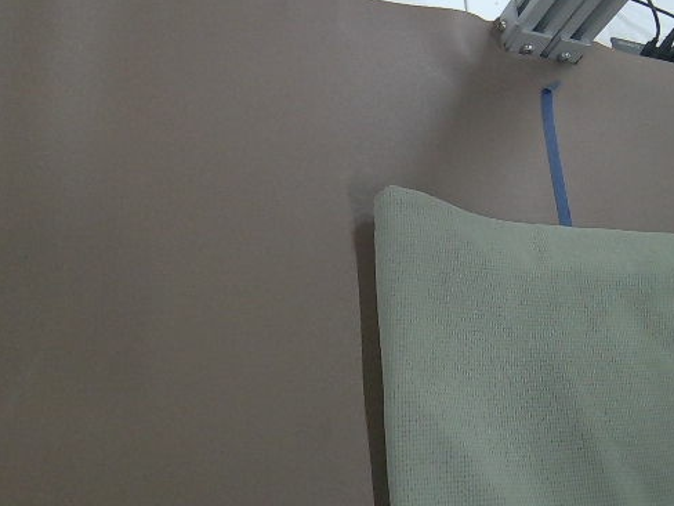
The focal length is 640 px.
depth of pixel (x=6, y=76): 37.2 centimetres.
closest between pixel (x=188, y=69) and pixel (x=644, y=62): Pixel (x=188, y=69).
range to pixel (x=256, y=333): 35.0 centimetres.
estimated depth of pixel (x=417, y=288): 38.7 centimetres.
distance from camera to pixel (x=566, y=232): 43.5 centimetres.
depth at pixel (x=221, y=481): 31.4 centimetres.
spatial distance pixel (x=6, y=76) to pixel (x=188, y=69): 10.3 centimetres.
